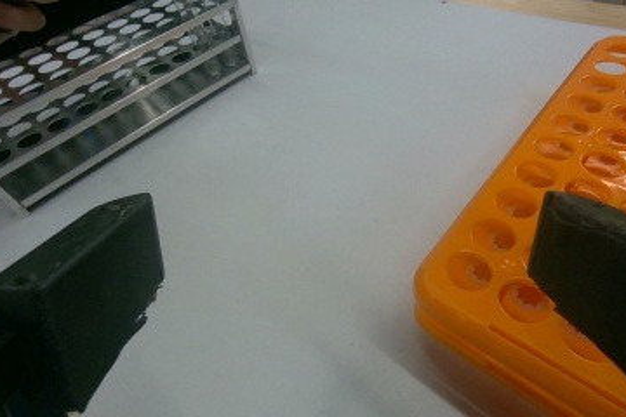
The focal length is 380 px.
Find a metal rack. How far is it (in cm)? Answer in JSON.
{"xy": [32, 145], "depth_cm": 28.9}
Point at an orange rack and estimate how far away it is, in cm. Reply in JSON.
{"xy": [599, 150], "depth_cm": 18.5}
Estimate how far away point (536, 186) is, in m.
0.180
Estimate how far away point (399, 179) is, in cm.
25.8
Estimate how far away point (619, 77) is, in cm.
22.0
